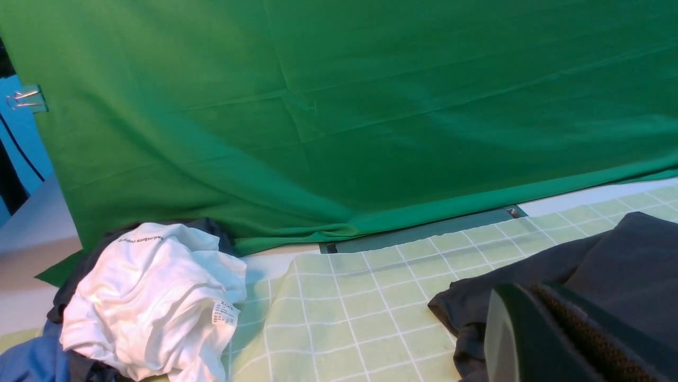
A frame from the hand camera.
Point <592, 226> is less than 30 cm from camera, true? (Y/N)
Answer:
N
depth of point <162, 357>
Answer:
46.8 cm
Is the distance from the camera to point <114, 173> greater than the distance to point <373, 337>? (Y/N)
Answer:
Y
What's the camera's distance to point <512, 41>?
Answer:
63.1 cm
please estimate depth for point <377, 307>
Answer:
54.8 cm
Please tell me the depth of point <267, 332> as seen from the camera.
Answer:
50.7 cm
